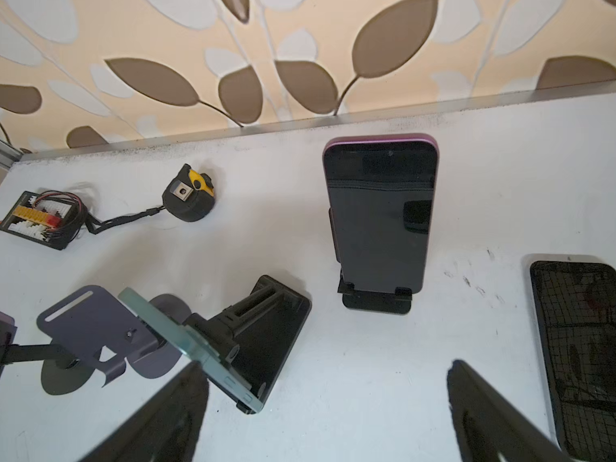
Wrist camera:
**Question:** Suppose the tape measure seen at (192,196) was accidentally set down in the pink-edged phone seen at (380,220)'s spot. To return it, should it go left or right in this view?
**Answer:** Left

**Question:** Should a gripper that must stay clear of the pink-edged phone seen at (380,220) avoid moving left from the tape measure seen at (192,196), as seen by the camera?
**Answer:** No

